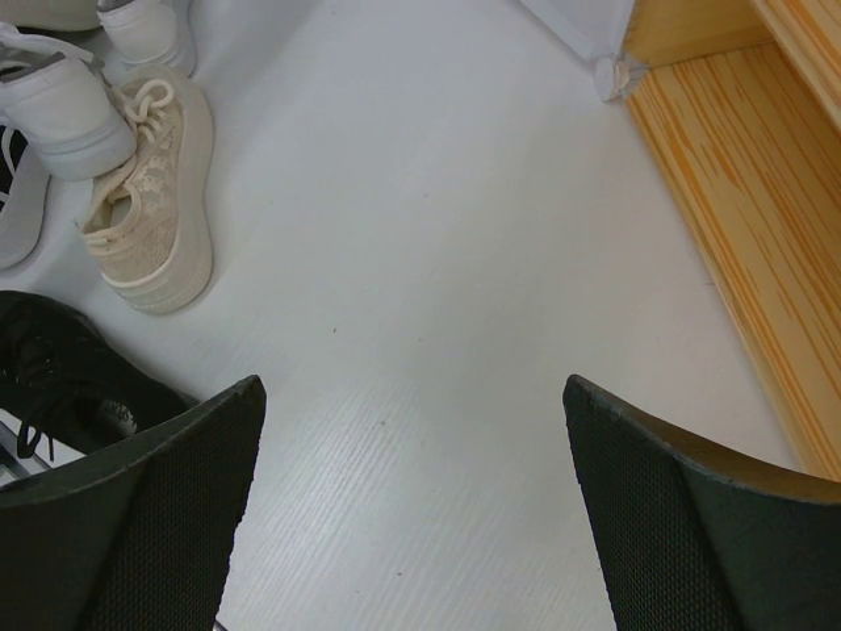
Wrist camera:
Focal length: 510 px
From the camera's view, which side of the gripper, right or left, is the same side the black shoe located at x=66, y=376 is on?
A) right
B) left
B) left
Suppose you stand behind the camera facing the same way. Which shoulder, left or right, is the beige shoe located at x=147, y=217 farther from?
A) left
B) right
B) right
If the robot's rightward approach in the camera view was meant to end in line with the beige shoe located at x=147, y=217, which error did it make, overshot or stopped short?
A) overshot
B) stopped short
A) overshot
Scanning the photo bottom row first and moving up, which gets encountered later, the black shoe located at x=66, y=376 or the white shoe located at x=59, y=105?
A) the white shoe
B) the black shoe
A) the white shoe
